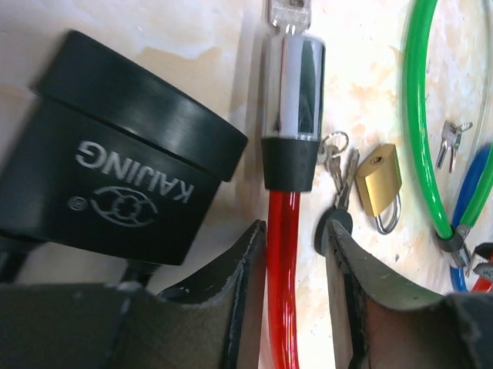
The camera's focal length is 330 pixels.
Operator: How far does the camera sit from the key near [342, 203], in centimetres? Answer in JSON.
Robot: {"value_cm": 19.5}
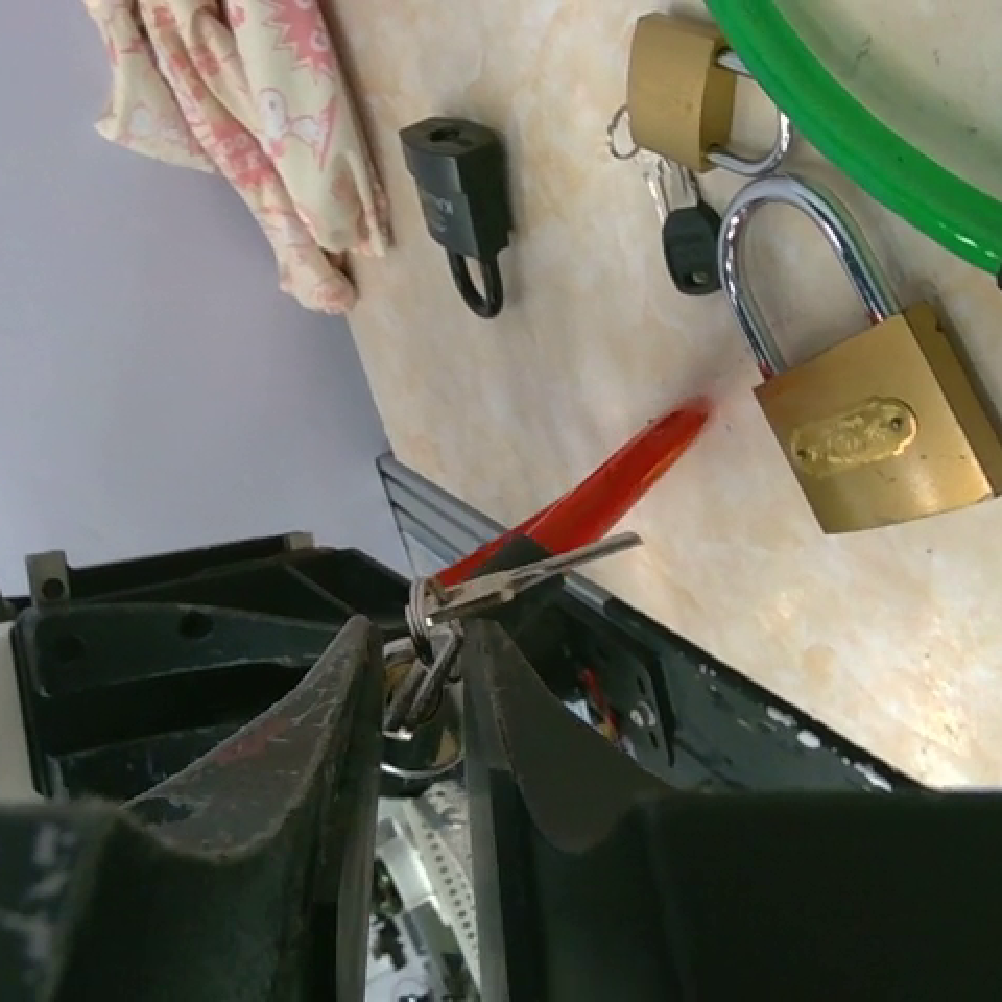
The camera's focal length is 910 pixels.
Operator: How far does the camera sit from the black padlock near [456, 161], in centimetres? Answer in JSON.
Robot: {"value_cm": 36.4}
